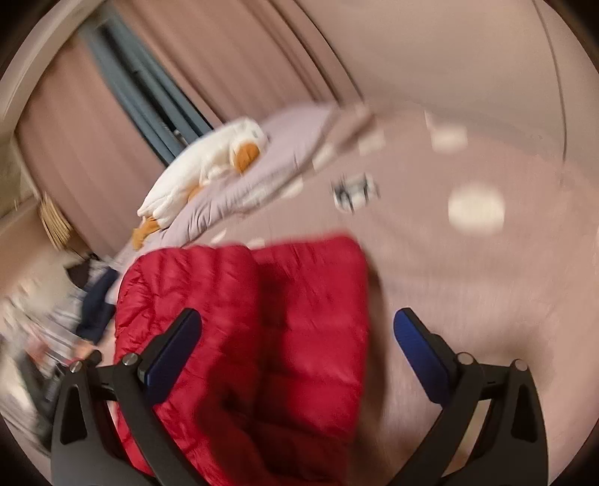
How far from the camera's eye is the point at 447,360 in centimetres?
6.2

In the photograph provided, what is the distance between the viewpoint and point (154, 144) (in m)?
1.13

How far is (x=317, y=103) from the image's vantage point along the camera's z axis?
122.3 centimetres

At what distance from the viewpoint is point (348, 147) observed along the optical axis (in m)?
0.51

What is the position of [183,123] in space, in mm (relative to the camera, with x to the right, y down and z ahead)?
(-702, -730, 1112)

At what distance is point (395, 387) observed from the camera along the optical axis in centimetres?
13.7

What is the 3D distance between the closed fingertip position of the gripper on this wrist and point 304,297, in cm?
7.0

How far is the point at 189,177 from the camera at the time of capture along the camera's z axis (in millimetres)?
719

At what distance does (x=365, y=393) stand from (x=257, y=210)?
438 millimetres

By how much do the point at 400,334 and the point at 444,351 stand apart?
0.03 meters

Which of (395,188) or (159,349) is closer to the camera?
(159,349)

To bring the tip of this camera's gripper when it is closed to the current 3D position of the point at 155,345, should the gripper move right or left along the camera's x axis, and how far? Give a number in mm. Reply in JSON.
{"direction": "left", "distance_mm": 58}

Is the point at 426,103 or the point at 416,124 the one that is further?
the point at 426,103

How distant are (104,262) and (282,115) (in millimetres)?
1573

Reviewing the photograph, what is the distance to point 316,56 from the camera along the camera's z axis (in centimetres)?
105.5

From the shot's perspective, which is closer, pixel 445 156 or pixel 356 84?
pixel 445 156

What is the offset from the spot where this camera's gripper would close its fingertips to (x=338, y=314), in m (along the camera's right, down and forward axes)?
(0.028, 0.017, 0.041)

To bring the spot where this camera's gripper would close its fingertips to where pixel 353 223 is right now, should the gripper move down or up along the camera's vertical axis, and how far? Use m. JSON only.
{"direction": "up", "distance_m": 0.065}

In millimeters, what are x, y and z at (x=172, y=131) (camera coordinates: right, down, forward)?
(-807, -721, 1167)

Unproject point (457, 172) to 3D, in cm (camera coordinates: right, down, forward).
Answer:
(21.5, -9.9, 25.0)

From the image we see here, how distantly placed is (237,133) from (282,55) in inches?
28.88

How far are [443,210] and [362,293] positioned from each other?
14.7 centimetres

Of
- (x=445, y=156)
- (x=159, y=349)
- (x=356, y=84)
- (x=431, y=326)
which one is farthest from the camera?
(x=356, y=84)

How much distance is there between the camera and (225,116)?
3.776 feet

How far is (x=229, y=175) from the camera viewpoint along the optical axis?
71.9cm

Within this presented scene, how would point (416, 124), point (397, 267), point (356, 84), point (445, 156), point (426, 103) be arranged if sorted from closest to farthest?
point (397, 267) < point (445, 156) < point (416, 124) < point (426, 103) < point (356, 84)

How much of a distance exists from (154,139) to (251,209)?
44.96 inches
